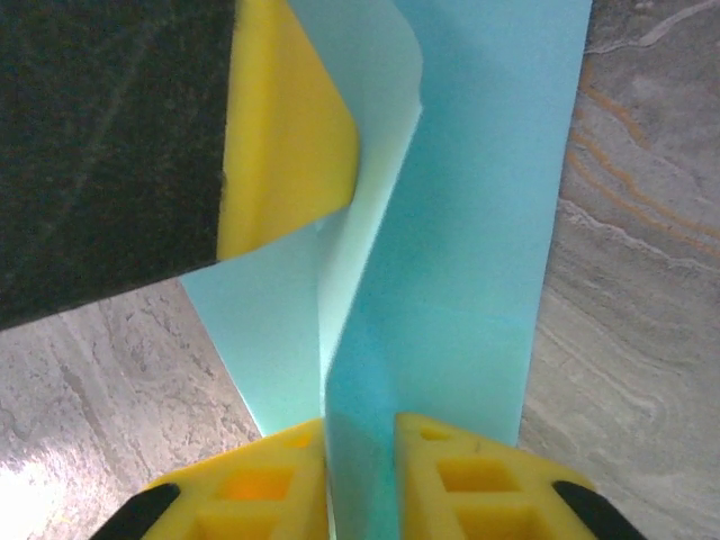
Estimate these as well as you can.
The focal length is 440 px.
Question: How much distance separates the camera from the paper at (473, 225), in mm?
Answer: 91

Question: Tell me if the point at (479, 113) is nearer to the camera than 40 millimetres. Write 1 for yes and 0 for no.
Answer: 0

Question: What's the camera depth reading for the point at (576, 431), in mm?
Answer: 86

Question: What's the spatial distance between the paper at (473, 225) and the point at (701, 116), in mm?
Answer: 44

